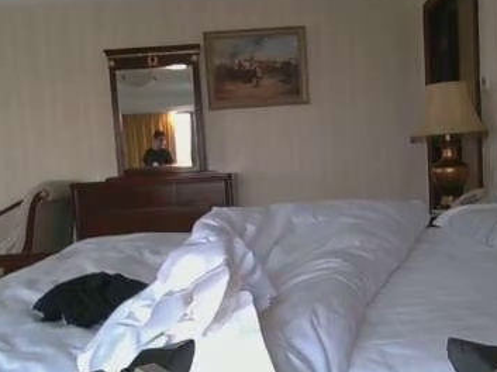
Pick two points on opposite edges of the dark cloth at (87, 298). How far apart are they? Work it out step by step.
Real size ≈ 21.3 cm
Edge pixels: (44, 320), (130, 277)
Apparent size = sqrt((130 - 44)^2 + (320 - 277)^2) = 96 px
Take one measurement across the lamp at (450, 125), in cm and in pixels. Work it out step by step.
Real size ≈ 57.6 cm
Edge pixels: (439, 83), (466, 181)
Apparent size = sqrt((466 - 439)^2 + (181 - 83)^2) = 102 px
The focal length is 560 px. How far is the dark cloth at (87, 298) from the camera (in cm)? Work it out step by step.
Depth = focal length * real size / apparent size = 560 * 21.3 / 96 = 124.2 cm
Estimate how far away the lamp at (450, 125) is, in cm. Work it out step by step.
Depth = focal length * real size / apparent size = 560 * 57.6 / 102 = 316.2 cm
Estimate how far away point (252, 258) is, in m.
0.90
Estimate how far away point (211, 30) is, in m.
4.38
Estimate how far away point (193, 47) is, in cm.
431.6
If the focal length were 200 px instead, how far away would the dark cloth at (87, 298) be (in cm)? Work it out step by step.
Depth = focal length * real size / apparent size = 200 * 21.3 / 96 = 44.4 cm
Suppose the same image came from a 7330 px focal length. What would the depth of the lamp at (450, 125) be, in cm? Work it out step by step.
Depth = focal length * real size / apparent size = 7330 * 57.6 / 102 = 4139.3 cm
